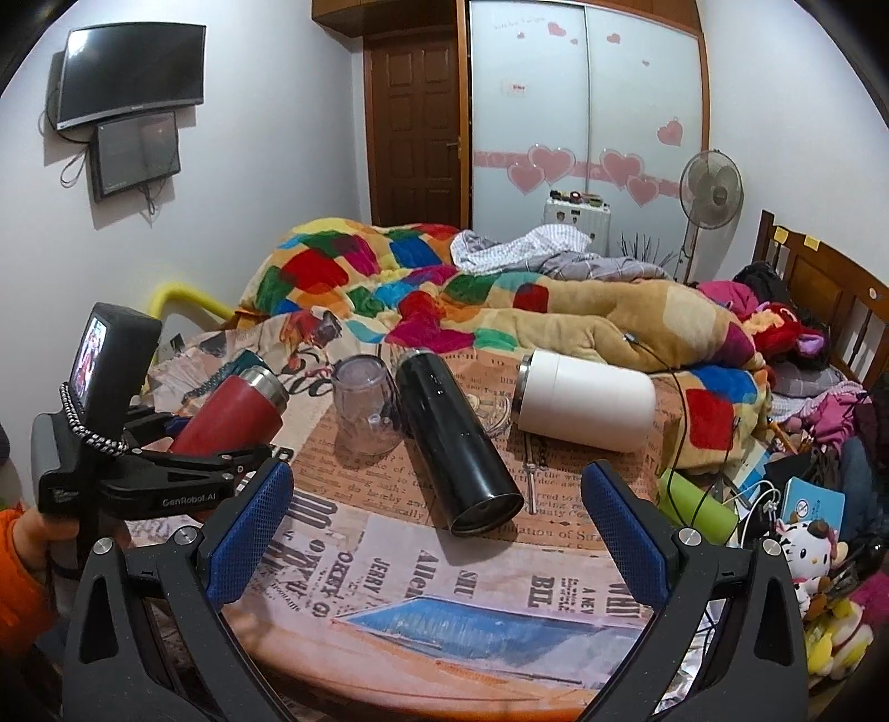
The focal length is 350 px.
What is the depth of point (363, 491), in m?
0.306
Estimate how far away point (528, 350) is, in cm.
63.1
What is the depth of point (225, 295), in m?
1.452
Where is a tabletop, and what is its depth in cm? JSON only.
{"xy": [445, 583], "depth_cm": 23.2}
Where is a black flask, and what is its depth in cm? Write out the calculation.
Pixel: (450, 434)
Edge pixels: (423, 457), (483, 427)
Size in the image = √((483 − 423)² + (457 − 427)²) = 67 px
True size ≈ 5.7 cm
Depth = focal length × true size / size in the image = 350 × 5.7 / 67 = 29.8 cm
